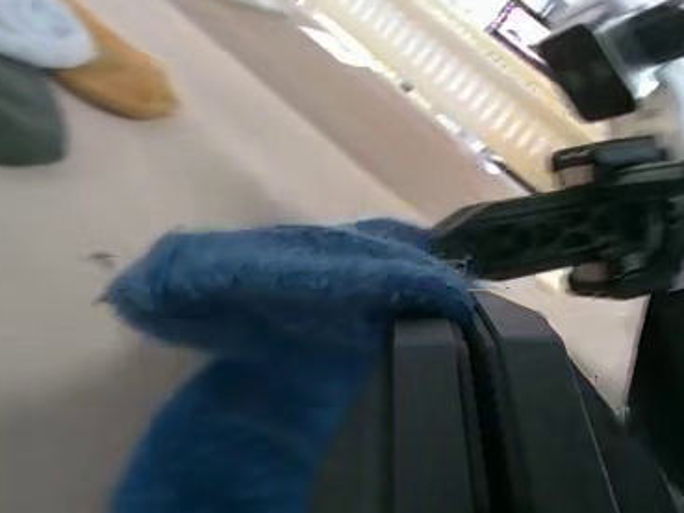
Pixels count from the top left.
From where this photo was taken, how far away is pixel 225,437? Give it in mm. 150 millimetres.
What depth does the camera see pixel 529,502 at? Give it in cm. 6.0 centimetres.
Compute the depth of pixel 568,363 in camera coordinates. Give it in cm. 7.4 centimetres.
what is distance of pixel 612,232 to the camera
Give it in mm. 248 millimetres.
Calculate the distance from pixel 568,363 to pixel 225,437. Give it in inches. 3.7 inches.
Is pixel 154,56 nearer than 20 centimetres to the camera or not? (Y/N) N.
